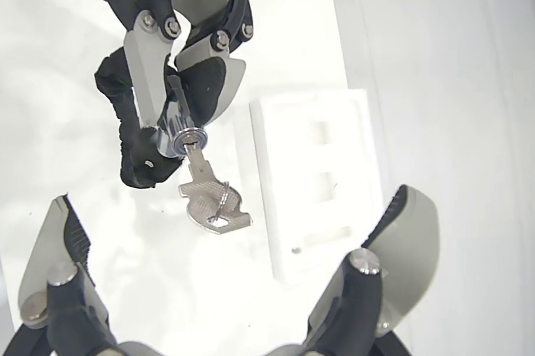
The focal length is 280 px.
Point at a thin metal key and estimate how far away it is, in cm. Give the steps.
Pixel: (214, 203)
Endpoints: (187, 210), (221, 181)
Size in pixels = √((221 - 187)² + (210 - 181)²) = 45 px
Actual size ≈ 2.1 cm
Distance = focal length × actual size / size in pixels = 280 × 2.1 / 45 = 13.1 cm
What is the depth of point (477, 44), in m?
1.500
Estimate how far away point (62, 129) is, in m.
0.403
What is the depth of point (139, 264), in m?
0.426
